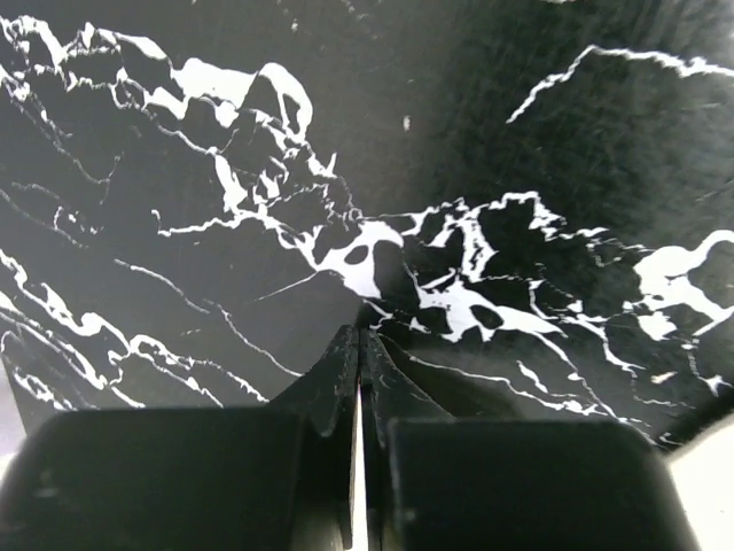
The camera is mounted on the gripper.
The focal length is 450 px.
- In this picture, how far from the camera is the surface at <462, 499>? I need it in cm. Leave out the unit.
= 3.0
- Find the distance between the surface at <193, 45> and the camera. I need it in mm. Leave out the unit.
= 131
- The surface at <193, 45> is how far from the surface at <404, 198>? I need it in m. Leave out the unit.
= 0.078
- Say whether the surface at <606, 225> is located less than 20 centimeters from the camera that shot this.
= yes
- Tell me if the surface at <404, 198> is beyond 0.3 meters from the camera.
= no
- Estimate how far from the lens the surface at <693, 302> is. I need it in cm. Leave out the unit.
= 10.2
